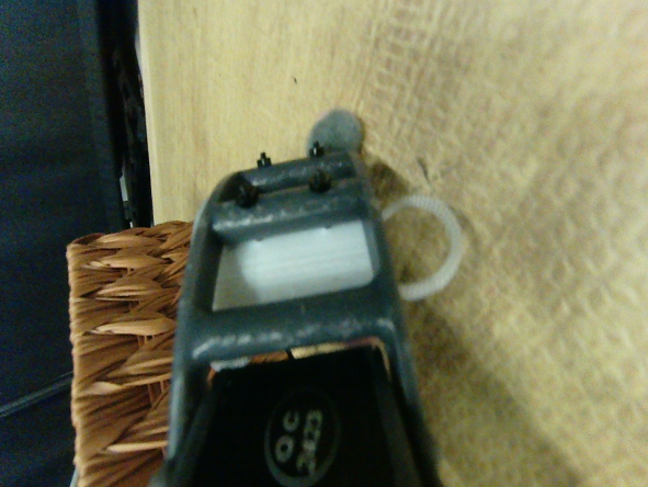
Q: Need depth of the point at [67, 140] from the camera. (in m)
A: 0.397m
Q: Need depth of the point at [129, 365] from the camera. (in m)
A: 0.121m
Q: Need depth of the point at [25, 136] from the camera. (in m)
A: 0.370m
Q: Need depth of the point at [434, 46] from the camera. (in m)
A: 0.061m
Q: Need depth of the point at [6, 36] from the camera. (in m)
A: 0.312m
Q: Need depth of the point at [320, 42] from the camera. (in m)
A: 0.090m
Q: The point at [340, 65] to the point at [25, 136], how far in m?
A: 0.477m
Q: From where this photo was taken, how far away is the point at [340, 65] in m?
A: 0.084m
